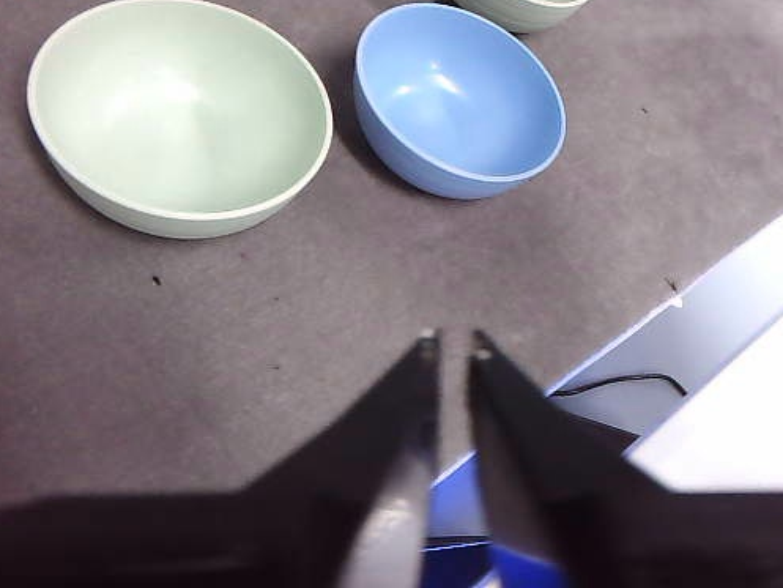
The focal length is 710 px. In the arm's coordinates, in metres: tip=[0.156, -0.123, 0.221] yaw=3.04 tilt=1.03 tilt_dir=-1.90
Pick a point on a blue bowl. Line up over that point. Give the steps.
Blue bowl: pixel (459, 100)
Spot straight below the gripper: (264, 572)
Error right in the image ≈ 0.085 m
Error up in the image ≈ 0.297 m
Image right, in the arm's axes = (cos(yaw), sin(yaw)) = (cos(3.04), sin(3.04)) = (-0.995, 0.101)
Image up, in the arm's axes = (-sin(yaw), cos(yaw)) = (-0.101, -0.995)
Move = error right * image right + error up * image up = 0.085 * (-0.995, 0.101) + 0.297 * (-0.101, -0.995) = (-0.115, -0.287) m
New position = tip + move = (0.156, -0.123) + (-0.115, -0.287) = (0.041, -0.410) m
Distance to move = sqrt((-0.115)^2 + (-0.287)^2) = 0.309 m
Already lined up (within 0.02 m)? 0.309 >= 0.02, so no
